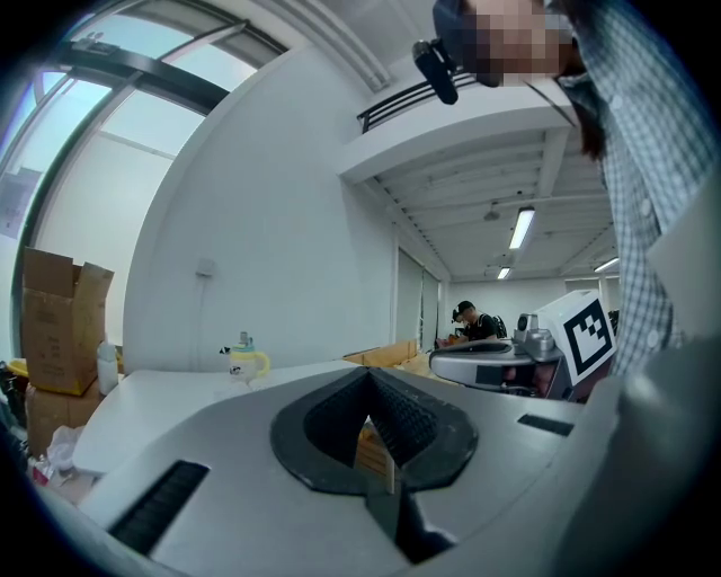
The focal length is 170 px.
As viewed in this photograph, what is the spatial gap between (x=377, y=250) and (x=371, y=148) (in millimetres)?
1059

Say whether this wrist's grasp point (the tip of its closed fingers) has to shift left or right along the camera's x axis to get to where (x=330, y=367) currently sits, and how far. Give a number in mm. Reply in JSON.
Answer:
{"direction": "left", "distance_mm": 190}

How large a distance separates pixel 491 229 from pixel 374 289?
2.229 metres

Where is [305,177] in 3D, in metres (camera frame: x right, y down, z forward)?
(-0.432, -0.858, 1.151)

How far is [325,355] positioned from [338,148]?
1962 mm

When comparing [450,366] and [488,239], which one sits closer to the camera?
[450,366]

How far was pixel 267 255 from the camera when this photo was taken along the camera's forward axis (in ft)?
3.077

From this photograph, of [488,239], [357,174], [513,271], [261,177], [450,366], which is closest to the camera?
[450,366]

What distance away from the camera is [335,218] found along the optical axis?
1.393 m

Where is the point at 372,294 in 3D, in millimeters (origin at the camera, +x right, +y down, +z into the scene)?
(115, 74, 1787)

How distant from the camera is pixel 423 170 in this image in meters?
1.527

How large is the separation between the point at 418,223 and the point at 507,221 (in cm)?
138.4

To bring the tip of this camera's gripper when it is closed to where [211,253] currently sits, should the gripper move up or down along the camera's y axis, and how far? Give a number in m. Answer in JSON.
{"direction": "up", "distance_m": 0.230}

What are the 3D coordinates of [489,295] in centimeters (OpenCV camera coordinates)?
(355.3, 22.4, 407.2)

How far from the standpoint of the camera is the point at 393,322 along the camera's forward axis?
2.064 meters

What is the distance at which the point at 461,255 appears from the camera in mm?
3431

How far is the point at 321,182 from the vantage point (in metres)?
1.279

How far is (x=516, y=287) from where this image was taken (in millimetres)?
3637

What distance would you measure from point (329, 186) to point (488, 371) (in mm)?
1608

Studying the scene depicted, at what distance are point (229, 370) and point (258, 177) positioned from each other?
1146mm

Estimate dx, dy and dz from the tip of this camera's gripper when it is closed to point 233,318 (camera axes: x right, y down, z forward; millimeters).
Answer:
(-684, 109, 660)

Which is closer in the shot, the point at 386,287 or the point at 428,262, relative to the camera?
the point at 386,287

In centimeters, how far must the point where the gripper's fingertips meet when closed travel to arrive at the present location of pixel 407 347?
243.6

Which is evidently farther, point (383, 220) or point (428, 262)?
point (428, 262)

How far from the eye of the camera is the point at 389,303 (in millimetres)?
2066

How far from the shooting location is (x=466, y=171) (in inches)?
54.86

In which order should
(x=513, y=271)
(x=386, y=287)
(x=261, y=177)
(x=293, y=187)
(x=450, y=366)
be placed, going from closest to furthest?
(x=450, y=366) < (x=261, y=177) < (x=293, y=187) < (x=386, y=287) < (x=513, y=271)
